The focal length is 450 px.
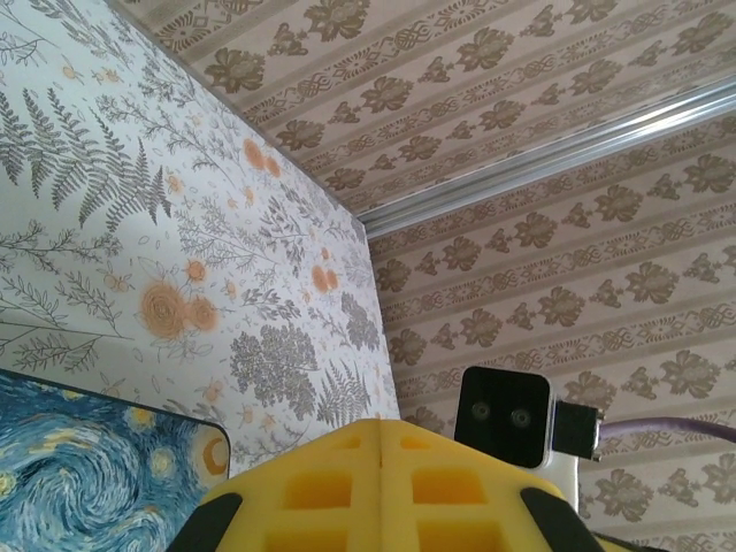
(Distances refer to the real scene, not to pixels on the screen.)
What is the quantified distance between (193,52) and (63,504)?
469mm

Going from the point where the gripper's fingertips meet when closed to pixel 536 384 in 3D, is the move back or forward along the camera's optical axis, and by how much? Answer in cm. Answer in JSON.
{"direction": "forward", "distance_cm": 10.6}

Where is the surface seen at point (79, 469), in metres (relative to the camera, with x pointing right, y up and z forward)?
(-0.119, -0.079, 0.180)

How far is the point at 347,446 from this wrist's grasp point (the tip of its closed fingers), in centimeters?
1.6

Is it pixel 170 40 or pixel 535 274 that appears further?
pixel 535 274

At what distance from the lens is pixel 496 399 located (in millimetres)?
205

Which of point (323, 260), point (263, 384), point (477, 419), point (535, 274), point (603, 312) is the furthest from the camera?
point (535, 274)

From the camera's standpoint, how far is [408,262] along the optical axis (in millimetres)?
862

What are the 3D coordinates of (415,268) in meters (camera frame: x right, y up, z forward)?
(0.083, 0.016, 0.853)

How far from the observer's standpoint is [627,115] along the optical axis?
729mm

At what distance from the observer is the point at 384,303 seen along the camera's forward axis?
0.86 metres

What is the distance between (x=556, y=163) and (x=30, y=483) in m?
0.81

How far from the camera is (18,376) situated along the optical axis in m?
0.17

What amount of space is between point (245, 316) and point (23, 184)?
0.692 feet

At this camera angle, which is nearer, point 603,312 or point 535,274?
point 603,312

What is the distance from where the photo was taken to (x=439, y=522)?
0.190 feet

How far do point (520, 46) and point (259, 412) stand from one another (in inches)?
20.93

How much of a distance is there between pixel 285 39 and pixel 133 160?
0.785 feet

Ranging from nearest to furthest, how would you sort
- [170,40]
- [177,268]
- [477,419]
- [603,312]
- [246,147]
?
[477,419] → [177,268] → [170,40] → [246,147] → [603,312]

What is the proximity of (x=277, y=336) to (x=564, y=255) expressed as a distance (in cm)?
51.0

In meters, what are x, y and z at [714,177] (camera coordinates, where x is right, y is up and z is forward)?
(0.530, 0.153, 0.685)

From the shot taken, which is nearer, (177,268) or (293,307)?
(177,268)

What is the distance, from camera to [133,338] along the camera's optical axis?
312 millimetres

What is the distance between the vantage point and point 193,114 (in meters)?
0.46

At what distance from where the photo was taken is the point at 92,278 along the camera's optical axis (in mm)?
295

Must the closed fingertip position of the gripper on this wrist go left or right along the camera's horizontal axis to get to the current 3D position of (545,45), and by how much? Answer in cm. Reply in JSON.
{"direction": "right", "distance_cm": 22.1}

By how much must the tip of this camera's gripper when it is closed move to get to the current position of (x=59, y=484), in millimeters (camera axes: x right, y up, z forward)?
(-123, -46, 78)
